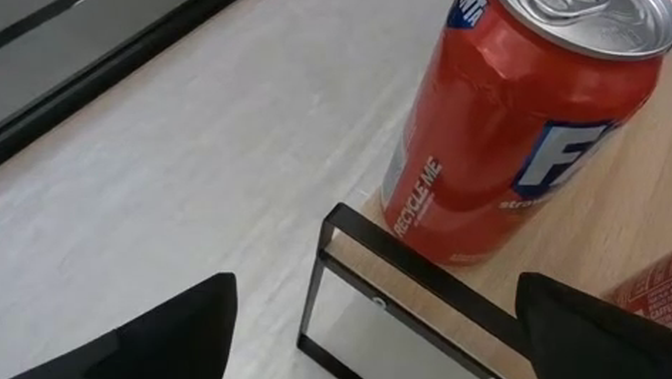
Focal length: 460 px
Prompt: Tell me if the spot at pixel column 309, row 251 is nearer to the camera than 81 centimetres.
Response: yes

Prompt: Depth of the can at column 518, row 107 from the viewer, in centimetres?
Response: 12.8 centimetres

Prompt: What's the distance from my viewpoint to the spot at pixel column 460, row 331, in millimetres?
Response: 196 millimetres

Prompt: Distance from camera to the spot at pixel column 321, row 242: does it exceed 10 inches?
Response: no

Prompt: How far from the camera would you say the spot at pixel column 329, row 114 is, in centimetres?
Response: 45.4 centimetres

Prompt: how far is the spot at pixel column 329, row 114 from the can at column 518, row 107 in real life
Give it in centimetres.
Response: 33.4 centimetres

